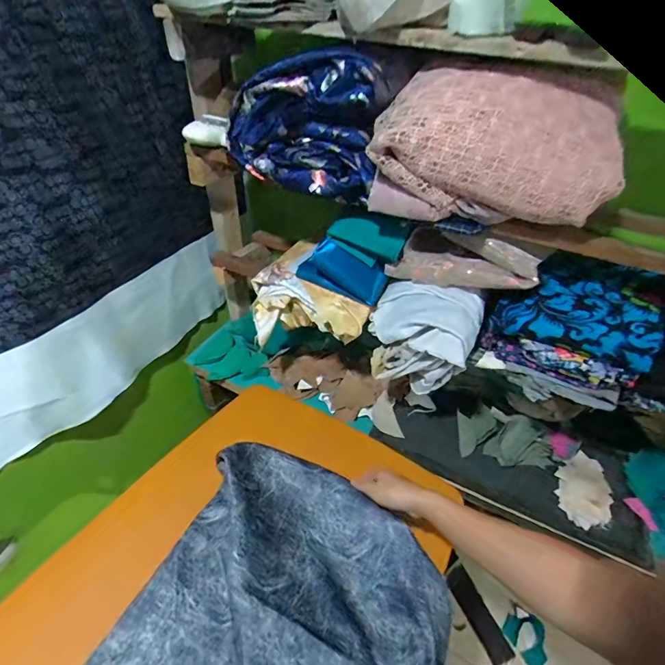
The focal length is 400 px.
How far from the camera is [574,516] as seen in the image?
74.3cm

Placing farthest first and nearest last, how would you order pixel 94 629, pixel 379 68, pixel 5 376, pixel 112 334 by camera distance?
pixel 112 334 > pixel 5 376 > pixel 94 629 > pixel 379 68

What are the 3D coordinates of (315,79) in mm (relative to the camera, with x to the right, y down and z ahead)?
(-25, -369, 576)

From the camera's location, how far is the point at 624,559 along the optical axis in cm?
70.0

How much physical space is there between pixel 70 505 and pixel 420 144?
106.9 centimetres

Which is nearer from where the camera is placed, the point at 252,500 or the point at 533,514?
the point at 252,500

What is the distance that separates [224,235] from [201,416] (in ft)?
1.766

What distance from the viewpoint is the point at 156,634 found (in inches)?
19.49

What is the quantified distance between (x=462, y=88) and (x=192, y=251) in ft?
2.303

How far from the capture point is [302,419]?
2.559 ft

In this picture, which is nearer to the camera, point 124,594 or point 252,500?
point 252,500

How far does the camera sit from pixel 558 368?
0.630m

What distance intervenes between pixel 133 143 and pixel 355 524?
0.784m

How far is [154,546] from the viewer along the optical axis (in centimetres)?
70.6

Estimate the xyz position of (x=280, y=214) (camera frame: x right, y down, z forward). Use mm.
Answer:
(-135, -308, 1030)

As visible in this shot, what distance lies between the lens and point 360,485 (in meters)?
0.584

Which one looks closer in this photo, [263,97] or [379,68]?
[379,68]

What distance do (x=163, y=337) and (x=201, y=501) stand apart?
432mm

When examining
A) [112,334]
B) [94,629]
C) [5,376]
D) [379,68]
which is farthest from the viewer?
[112,334]

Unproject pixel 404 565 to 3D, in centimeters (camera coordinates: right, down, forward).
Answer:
(9.8, 31.6, 53.5)

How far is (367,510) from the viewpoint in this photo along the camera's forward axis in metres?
0.584

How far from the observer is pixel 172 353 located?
1092 millimetres

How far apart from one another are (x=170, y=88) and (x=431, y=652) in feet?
3.344
